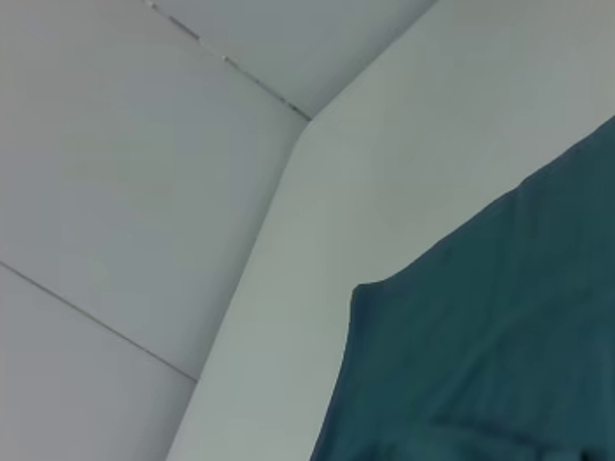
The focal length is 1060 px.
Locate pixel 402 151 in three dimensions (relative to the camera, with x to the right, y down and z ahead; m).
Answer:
(0.087, -0.073, 0.982)

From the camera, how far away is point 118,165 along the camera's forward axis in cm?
121.6

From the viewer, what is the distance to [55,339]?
1.088 m

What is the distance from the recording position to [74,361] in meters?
1.090

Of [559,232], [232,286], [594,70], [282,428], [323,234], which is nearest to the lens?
[559,232]

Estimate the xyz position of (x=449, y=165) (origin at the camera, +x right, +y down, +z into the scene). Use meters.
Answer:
(0.113, -0.052, 0.852)

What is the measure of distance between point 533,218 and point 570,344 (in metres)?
0.138

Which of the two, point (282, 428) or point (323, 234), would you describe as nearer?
point (282, 428)

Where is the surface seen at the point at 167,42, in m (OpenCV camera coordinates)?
(-0.172, -0.230, 1.312)

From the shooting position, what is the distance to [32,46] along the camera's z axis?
3.950 ft

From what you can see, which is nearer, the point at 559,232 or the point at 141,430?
the point at 559,232

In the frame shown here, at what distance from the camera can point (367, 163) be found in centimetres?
105.3

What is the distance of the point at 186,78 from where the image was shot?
4.312ft

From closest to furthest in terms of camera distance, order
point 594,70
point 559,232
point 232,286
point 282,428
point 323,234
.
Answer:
point 559,232 < point 594,70 < point 282,428 < point 323,234 < point 232,286

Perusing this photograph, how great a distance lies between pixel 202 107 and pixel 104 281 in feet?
0.918

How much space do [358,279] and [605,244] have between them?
32.6 centimetres

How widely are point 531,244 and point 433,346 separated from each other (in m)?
0.092

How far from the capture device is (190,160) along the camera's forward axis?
127.7 cm

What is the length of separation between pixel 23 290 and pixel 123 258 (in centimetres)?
12.6

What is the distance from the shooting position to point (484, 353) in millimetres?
619

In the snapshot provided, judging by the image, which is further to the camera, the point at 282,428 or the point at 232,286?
the point at 232,286

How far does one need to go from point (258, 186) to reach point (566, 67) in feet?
2.001

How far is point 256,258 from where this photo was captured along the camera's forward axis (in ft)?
3.982
